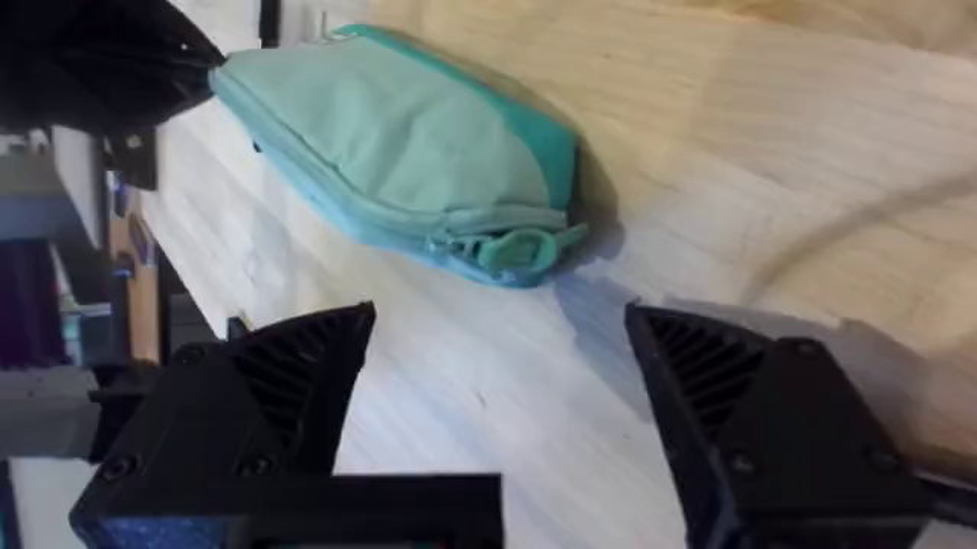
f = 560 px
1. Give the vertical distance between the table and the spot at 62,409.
16.6 cm
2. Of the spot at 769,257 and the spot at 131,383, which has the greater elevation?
the spot at 131,383
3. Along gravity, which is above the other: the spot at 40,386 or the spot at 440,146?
the spot at 40,386
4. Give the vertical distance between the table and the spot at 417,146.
6.5 cm
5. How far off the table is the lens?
19.5 cm
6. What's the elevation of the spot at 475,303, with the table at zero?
0.0 cm
